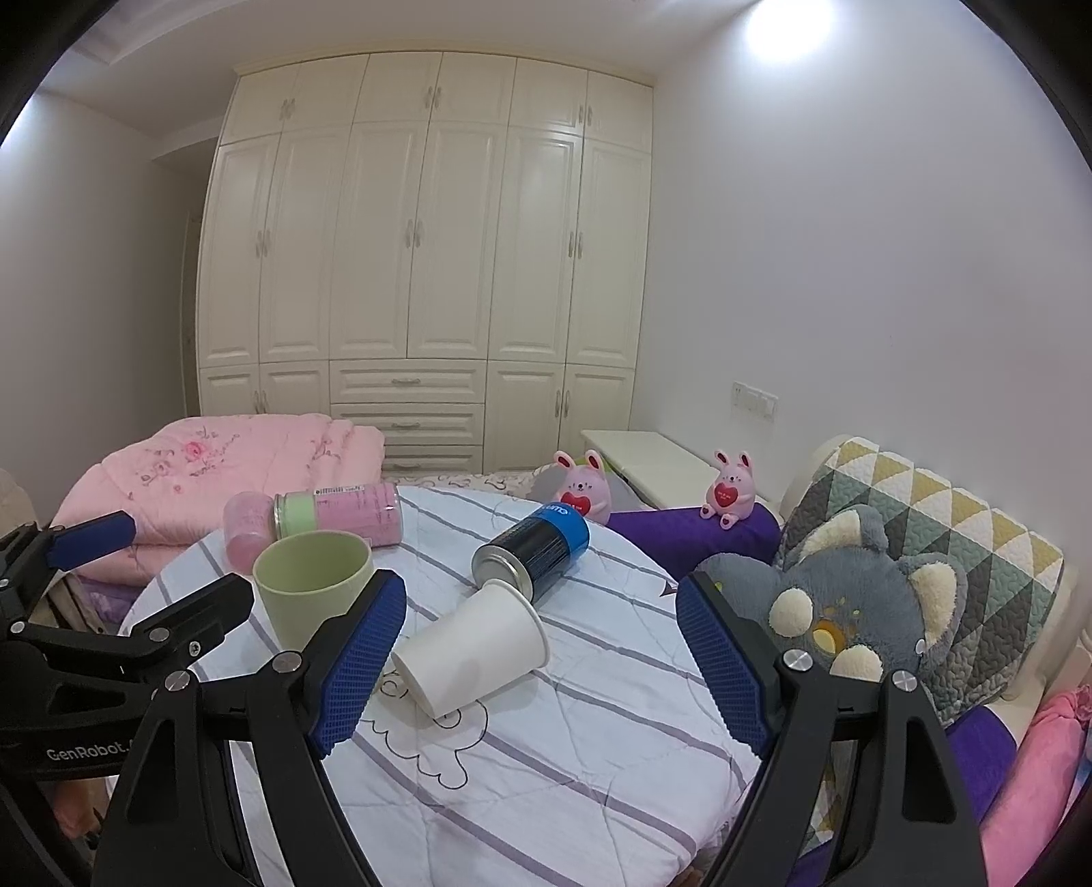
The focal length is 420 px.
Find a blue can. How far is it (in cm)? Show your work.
Position in the image: (536, 549)
Edge pixels: (513, 525), (552, 584)
Span in the image = sqrt((552 - 513)^2 + (584 - 525)^2) = 71 px
Real span: about 6.2 cm
Depth = focal length * real span / span in the image = 420 * 6.2 / 71 = 36.7 cm
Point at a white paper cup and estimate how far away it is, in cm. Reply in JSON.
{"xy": [491, 642], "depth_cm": 24.8}
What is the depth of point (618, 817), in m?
0.17
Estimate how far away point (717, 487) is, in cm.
87.8
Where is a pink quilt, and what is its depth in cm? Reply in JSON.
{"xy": [176, 478], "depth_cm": 79.0}
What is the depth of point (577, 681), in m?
0.28
